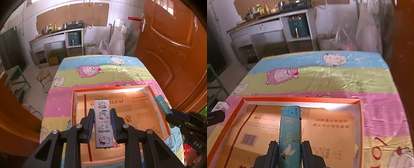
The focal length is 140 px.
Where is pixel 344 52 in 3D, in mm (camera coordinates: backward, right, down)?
(-537, 143, -134)

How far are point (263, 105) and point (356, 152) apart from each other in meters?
0.26

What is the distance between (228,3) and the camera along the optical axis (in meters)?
1.82

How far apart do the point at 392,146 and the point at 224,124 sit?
41.6 cm

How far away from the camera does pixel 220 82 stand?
1441 millimetres

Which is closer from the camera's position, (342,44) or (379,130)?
(379,130)

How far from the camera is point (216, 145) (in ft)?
0.75

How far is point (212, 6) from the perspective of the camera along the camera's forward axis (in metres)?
1.83

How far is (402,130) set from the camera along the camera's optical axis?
0.753 ft

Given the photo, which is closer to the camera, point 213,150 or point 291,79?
point 213,150

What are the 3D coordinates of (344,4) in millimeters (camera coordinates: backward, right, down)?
(-1640, 504, -1135)

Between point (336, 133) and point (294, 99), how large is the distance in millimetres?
124

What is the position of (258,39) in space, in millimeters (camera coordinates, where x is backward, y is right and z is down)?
(-1840, -732, -693)

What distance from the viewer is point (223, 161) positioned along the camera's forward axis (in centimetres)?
21.3

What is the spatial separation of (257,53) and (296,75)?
165.5 centimetres

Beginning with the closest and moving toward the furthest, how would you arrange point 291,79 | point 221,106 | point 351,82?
point 221,106 < point 351,82 < point 291,79

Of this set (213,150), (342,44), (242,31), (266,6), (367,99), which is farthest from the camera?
(266,6)

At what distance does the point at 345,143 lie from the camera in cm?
22.3

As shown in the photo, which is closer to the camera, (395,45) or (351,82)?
(351,82)

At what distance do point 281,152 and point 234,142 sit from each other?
21.3 cm

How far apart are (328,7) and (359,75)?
1.68m

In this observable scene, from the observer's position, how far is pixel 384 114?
0.27 metres

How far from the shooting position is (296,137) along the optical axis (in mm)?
122
